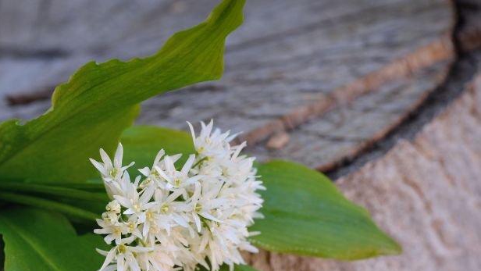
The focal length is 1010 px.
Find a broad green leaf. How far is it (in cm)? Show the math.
Position in the image: (286, 203)
Edges: (126, 130), (398, 252)
Size in pixels = √((398 - 126)² + (252 - 130)²) = 298 px
Actual size ≈ 12.2 cm
Distance from the camera = focal length × actual size / size in pixels = 1010 × 12.2 / 298 = 41.3 cm
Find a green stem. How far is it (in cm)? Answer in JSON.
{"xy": [47, 190], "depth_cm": 38.7}
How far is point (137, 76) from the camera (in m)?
0.37
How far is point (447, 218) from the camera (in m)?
0.50
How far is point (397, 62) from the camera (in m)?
0.53
